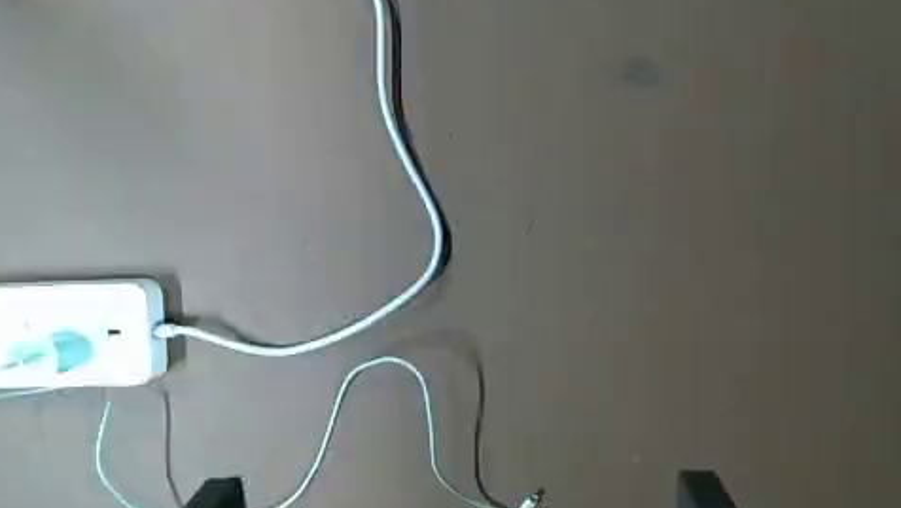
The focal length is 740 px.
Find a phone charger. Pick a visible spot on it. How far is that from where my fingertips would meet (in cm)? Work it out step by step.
Where the fingertips would meet: pixel (469, 480), depth: about 15.6 cm
Phone charger: pixel (84, 332), depth: about 61.6 cm
Ahead = object depth - fingertip depth = 61.6 - 15.6 = 46.0 cm
Right of the fingertips: about -35.1 cm
Down from the fingertips: about 3.8 cm
Total distance = sqrt(ahead^2 + right^2 + down^2) = sqrt(46.0^2 + (-35.1)^2 + 3.8^2) = 58.0 cm
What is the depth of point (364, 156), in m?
0.619
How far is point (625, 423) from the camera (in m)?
0.624
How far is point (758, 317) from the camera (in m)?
0.610
